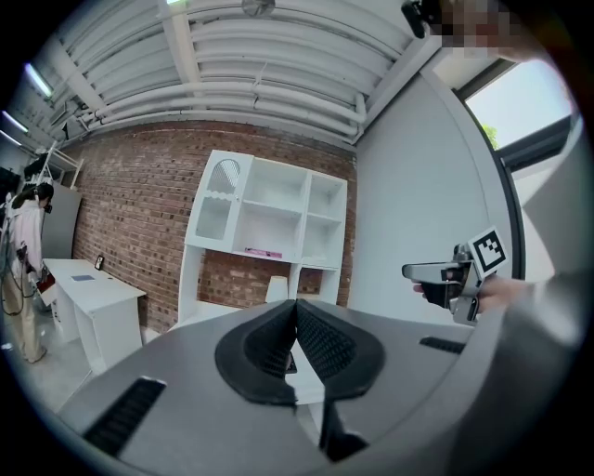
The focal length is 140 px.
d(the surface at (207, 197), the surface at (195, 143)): 87 cm.
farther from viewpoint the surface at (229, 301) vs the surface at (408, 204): The surface at (229, 301).
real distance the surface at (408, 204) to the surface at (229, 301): 151 cm.
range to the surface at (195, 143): 107 cm.
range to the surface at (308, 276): 116 cm.
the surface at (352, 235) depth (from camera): 131 cm.
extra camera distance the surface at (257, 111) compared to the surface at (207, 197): 28 cm.
